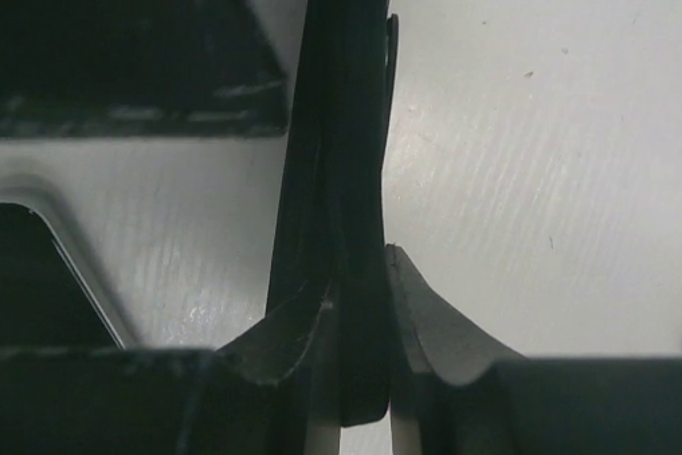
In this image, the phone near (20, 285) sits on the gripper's left.
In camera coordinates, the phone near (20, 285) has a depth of 156 mm.
